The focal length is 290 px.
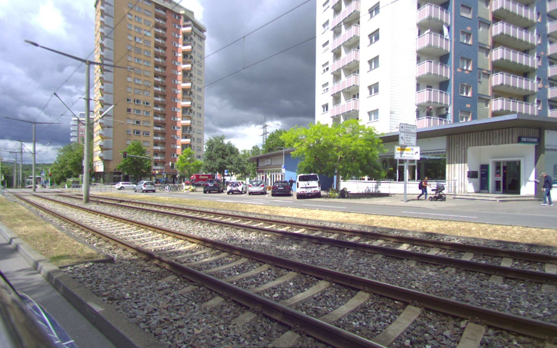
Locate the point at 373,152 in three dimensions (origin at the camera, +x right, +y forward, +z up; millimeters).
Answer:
(7252, 21120, 1469)

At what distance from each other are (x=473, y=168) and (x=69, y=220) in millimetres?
23382

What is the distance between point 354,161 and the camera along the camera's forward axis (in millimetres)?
21237

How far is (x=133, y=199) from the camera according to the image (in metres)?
22.1

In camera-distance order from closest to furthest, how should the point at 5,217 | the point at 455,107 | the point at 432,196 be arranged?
the point at 5,217 → the point at 432,196 → the point at 455,107

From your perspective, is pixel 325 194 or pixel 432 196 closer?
pixel 432 196

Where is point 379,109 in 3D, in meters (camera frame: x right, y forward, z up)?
(10.92, 29.93, 6.38)

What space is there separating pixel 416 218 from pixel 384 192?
14632 mm

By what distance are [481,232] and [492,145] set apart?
16.1 m

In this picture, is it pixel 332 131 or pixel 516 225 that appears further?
pixel 332 131

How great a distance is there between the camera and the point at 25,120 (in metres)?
40.3

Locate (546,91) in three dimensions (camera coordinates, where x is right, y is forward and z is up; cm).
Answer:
(3486, 3699, 1016)

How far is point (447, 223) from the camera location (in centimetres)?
876

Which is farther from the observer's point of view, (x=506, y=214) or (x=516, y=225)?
(x=506, y=214)

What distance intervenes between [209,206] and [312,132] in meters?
9.43

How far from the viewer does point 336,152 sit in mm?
20463

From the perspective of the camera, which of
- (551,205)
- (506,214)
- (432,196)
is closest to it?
(506,214)

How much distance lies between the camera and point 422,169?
93.0ft

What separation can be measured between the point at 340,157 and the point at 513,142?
10.8 metres

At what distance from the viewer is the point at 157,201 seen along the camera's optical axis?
19.4 meters

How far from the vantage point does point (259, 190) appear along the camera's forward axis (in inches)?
1173

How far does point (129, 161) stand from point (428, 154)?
209ft

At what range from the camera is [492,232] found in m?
7.04
